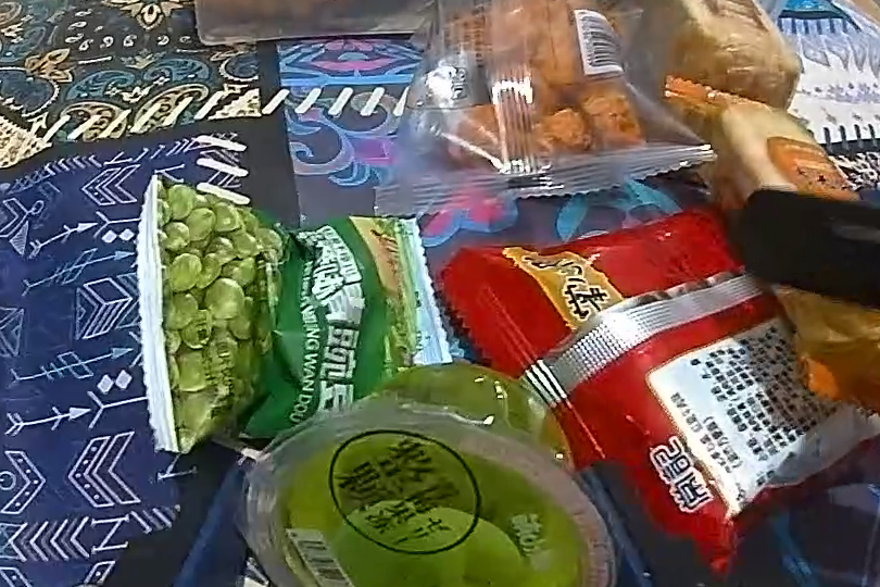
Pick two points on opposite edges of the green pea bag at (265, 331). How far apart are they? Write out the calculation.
Actual span ≈ 5.5 cm
Edge pixels: (140, 309), (414, 358)
Span in the image = √((414 − 140)² + (358 − 309)²) = 278 px
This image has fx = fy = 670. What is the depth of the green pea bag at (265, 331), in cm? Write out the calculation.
Depth = focal length × actual span / span in the image = 670 × 5.5 / 278 = 13.3 cm
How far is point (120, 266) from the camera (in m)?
0.150
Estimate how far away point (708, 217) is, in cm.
15.9
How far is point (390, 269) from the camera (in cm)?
14.4
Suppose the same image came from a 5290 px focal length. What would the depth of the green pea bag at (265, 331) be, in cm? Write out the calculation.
Depth = focal length × actual span / span in the image = 5290 × 5.5 / 278 = 104.7 cm
